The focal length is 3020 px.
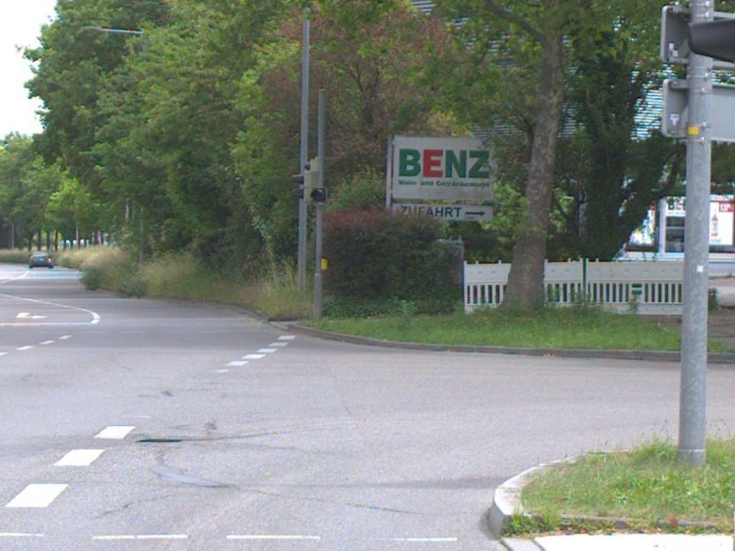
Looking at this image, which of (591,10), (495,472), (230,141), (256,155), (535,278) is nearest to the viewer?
(495,472)

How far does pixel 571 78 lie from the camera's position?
5170 cm

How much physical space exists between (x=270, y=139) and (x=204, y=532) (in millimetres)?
49034

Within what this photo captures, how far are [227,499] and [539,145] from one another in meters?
40.5

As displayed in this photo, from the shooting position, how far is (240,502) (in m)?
18.1

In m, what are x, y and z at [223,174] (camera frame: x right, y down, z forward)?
(-3.75, -2.60, 78.67)

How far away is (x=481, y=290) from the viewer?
192 ft

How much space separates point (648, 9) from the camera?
47805mm

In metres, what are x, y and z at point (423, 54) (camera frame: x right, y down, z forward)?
(1.18, -4.60, 63.32)

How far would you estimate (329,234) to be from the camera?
6246 centimetres

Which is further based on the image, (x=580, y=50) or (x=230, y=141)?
(x=230, y=141)

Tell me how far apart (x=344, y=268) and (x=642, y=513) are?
1566 inches

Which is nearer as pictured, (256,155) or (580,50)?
(580,50)

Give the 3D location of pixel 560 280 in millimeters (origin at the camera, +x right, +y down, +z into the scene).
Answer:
(3277, 88, 51379)

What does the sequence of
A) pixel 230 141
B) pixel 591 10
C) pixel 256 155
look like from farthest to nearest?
pixel 230 141, pixel 256 155, pixel 591 10

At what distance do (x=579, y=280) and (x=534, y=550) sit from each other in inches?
1526

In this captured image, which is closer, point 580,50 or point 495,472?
point 495,472

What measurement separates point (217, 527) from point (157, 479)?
3.11m

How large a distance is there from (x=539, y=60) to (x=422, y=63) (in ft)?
19.2

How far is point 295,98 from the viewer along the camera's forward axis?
212ft

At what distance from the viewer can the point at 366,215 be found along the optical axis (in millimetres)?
58492

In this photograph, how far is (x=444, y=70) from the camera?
54.2m

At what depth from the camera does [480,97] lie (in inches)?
2147
